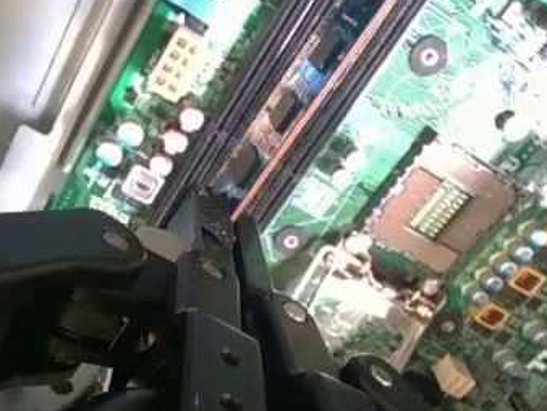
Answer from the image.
The spot at pixel (16,175) to the spot at pixel (253,172), how far? In cm, please. Format: JSON

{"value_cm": 8.2}

The spot at pixel (452,311) to the spot at pixel (513,262), how far? In cm, please. Format: JSON

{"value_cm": 3.1}

The spot at pixel (201,345) to the spot at pixel (523,156), how far? In cm, please. Format: JSON

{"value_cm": 17.2}

